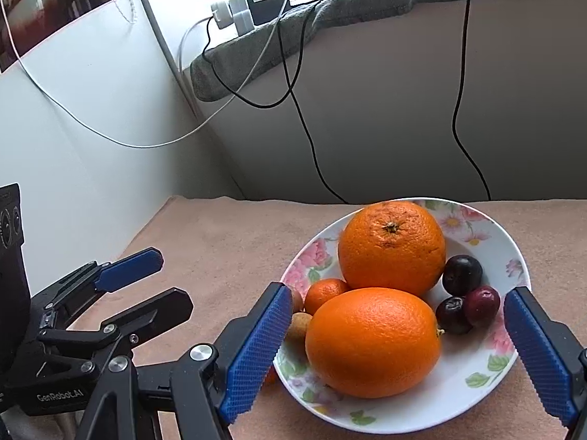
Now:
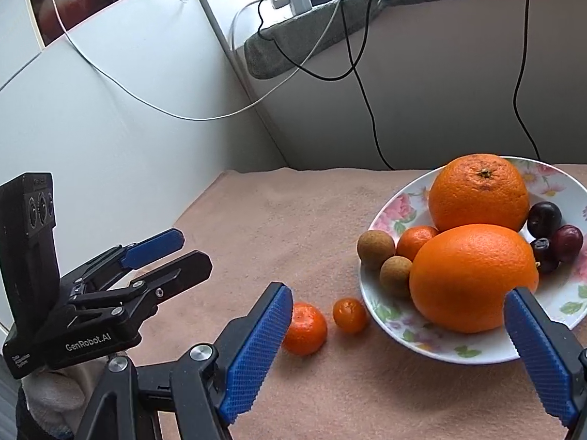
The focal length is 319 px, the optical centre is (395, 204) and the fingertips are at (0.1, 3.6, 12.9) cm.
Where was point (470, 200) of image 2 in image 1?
[372, 259]
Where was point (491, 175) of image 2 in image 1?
[398, 230]
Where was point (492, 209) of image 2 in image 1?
[396, 268]
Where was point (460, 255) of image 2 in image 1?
[346, 327]
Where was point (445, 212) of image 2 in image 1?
[349, 268]
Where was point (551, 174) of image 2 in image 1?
[475, 220]
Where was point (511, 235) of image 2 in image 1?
[410, 302]
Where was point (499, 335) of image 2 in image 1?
[397, 403]
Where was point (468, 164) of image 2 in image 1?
[375, 215]
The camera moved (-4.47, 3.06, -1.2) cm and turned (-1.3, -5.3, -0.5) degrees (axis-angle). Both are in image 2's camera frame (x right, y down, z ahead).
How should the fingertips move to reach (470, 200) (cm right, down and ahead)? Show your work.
Match in image 1: (372, 259)
Lens distortion: small
Corrected for the turn = (372, 259) rotated by (1.3, 5.3, 0.5) degrees = (401, 251)
Disparity in x = 401 - 470 = -69 px
Pixels from centre = 401 - 395 = 6 px
Depth = (focal length * move right - pixels from centre * move ahead) / disparity = (319 * (-4.47) - 6 * (-1.2)) / (-69) = (-1425.93 - (-7.2)) / (-69) = -1418.73 / (-69) = 20.6 cm
Right of the camera = (x - centre x) * depth / focal length = (470 - 395) * 20.6 / 319 = 4.8 cm
Down from the camera = (y - centre y) * depth / focal length = (200 - 204) * 20.6 / 319 = -0.3 cm
Offset = (right, down, depth) - fingertips = (4.8, -0.3, 20.6) - (0.1, 3.6, 12.9) = (4.7, -3.9, 7.7) cm
If I closed now, would that point be between the fingertips? no
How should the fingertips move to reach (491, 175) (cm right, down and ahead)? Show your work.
Match in image 1: (398, 230)
Lens distortion: small
Corrected for the turn = (398, 230) rotated by (1.3, 5.3, 0.5) degrees = (427, 223)
Disparity in x = 427 - 491 = -64 px
Pixels from centre = 427 - 395 = 32 px
Depth = (focal length * move right - pixels from centre * move ahead) / disparity = (319 * (-4.47) - 32 * (-1.2)) / (-64) = (-1425.93 - (-38.4)) / (-64) = -1387.53 / (-64) = 21.7 cm
Right of the camera: about 6.8 cm
Down from the camera: about -2.0 cm
Offset = (right, down, depth) - fingertips = (6.8, -2.0, 21.7) - (0.1, 3.6, 12.9) = (6.7, -5.6, 8.8) cm
If I closed now, would that point be between the fingertips? no
